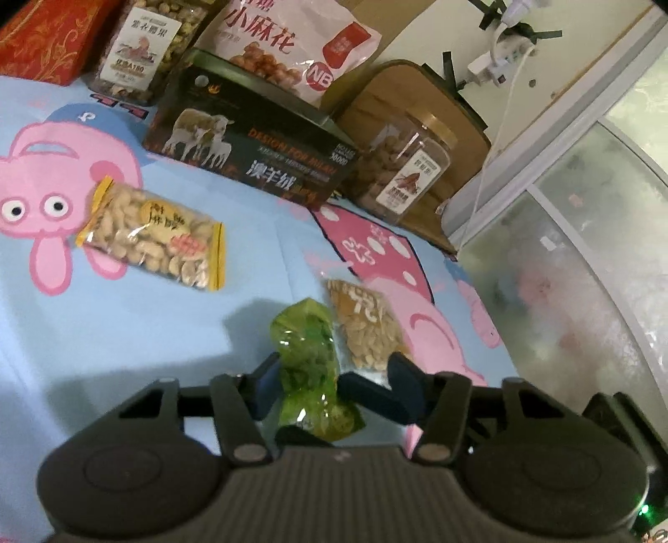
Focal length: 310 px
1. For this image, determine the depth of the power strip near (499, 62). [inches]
15.0 inches.
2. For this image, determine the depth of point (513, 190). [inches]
24.5 inches.
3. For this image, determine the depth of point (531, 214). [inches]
23.4 inches.
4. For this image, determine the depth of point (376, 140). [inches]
17.5 inches.
